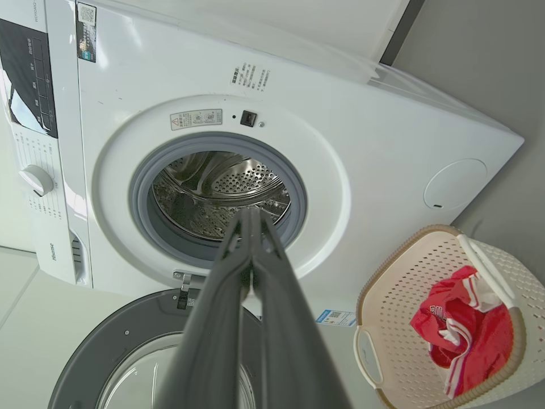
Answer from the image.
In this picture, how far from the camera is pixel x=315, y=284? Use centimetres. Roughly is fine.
68 centimetres
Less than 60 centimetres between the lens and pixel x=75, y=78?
yes
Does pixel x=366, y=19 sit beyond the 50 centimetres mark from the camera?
yes
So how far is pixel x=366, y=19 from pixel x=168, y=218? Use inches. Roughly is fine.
32 inches
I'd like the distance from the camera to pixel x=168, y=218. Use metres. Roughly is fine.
0.63 metres
